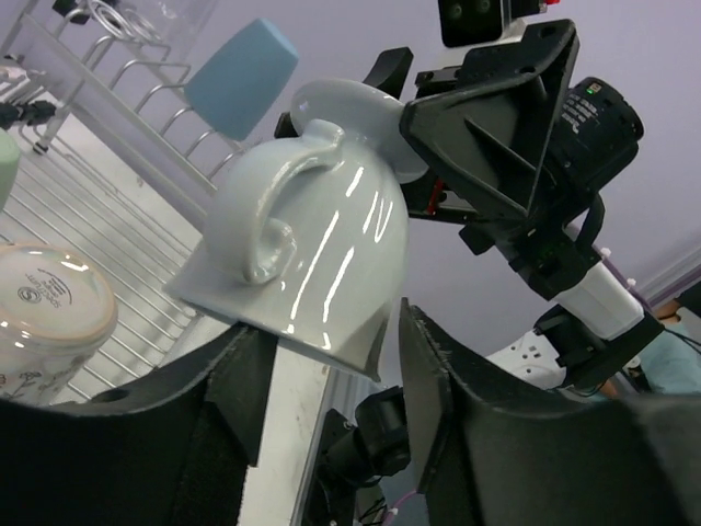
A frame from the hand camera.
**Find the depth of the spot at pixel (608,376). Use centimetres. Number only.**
49.3

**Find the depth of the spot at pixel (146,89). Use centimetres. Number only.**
72.8

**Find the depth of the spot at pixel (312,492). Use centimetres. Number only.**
52.7

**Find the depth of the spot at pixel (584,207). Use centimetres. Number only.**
30.3

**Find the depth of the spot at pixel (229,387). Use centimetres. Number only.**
9.7

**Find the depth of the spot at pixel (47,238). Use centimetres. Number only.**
49.0

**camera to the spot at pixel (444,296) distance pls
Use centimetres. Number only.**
80.7

